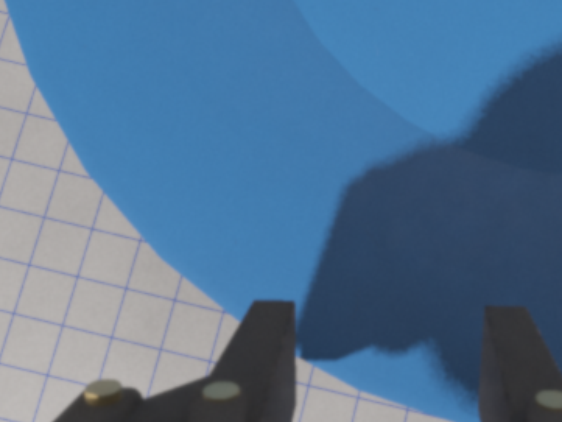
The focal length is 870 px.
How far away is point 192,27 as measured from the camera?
0.19 metres

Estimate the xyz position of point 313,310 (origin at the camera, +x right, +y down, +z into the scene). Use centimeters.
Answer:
(0.6, 2.0, 17.1)

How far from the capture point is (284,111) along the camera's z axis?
18.8 centimetres

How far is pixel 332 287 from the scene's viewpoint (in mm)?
173

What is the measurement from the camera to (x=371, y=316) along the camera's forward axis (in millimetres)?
171

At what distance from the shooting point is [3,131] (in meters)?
0.20

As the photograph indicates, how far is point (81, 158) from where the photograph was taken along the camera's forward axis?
0.593ft

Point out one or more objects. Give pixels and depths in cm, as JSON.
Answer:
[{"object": "plate", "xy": [511, 91], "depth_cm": 19.0}]

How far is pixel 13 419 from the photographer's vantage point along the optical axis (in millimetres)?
189

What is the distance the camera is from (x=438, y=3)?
196mm
